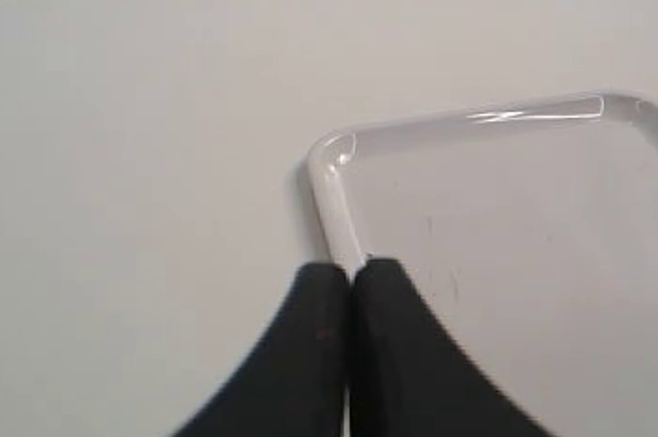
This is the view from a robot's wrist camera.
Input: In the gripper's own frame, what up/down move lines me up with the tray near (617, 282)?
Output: Down: 13 cm
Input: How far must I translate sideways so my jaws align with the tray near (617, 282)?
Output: Right: 11 cm
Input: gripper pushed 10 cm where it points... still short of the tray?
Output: Yep
